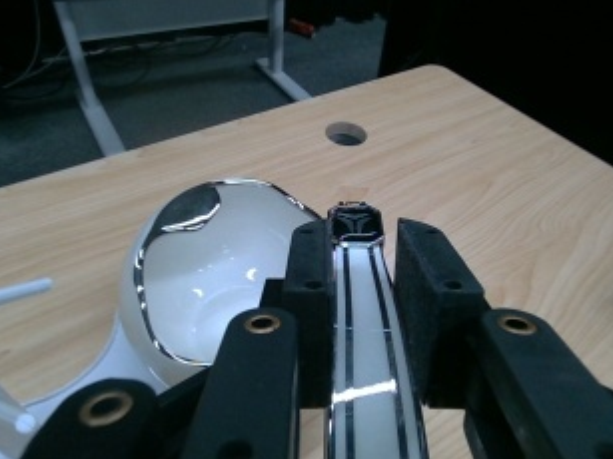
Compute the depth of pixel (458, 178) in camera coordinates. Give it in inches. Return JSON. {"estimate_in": 19}
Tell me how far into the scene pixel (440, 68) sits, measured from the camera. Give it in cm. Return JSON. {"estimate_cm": 66}
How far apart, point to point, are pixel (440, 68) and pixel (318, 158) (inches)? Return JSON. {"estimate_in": 12}
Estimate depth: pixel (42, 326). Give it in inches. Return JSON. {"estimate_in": 12}
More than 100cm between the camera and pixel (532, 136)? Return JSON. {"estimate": false}
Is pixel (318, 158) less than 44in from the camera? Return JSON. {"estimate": true}
